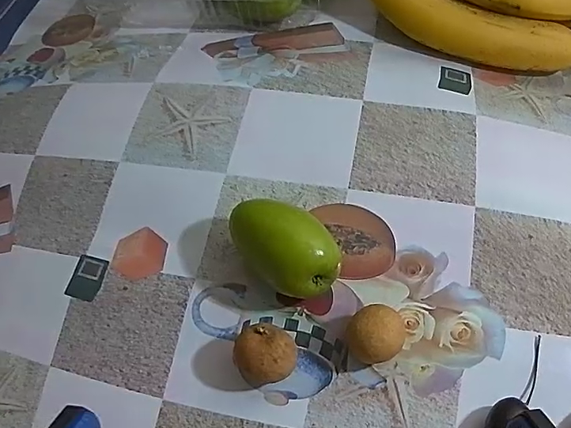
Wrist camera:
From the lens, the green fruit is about 20.5 cm away.
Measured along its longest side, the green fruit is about 5.7 cm.
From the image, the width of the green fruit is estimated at 3.8 cm.
